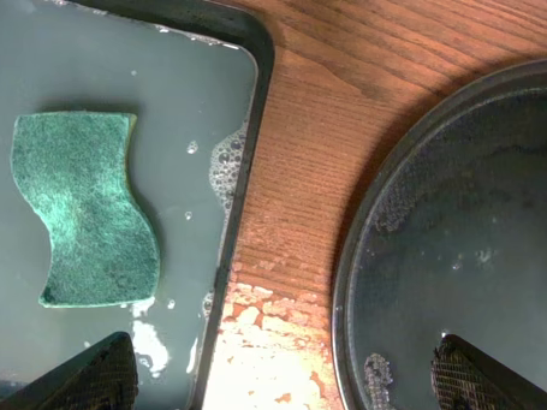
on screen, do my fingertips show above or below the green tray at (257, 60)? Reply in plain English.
In the picture, the fingertips are below the green tray at (257, 60).
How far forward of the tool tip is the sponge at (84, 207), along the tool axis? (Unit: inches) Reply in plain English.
Measured along the approach axis, the fingertips are short of the sponge at (84, 207) by 5.1 in.
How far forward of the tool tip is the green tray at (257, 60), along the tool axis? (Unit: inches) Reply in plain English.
Measured along the approach axis, the fingertips are short of the green tray at (257, 60) by 8.2 in.
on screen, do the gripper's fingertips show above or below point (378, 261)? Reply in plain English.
The gripper's fingertips appear below point (378, 261) in the photo.
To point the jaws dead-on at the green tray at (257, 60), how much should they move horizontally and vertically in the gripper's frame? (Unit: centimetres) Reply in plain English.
The in-plane displacement from the gripper axis to the green tray at (257, 60) amounts to 1.8 cm left and 5.1 cm up.
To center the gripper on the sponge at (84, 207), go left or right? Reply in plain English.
The sponge at (84, 207) lies to the gripper's left.
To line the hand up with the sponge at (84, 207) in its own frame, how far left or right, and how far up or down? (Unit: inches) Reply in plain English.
The sideways and vertical offset from the gripper's axis to the sponge at (84, 207) is 4.5 in left and 0.8 in down.
